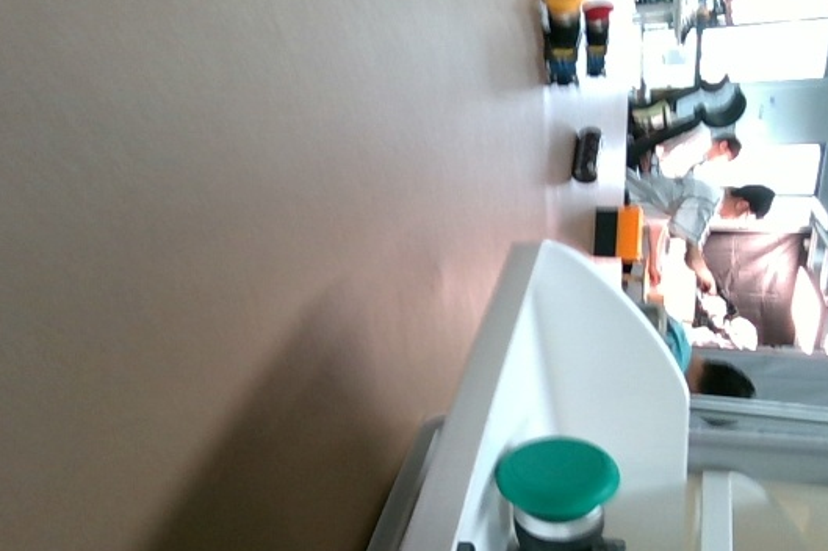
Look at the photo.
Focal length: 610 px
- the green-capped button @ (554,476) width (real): 0.038 metres
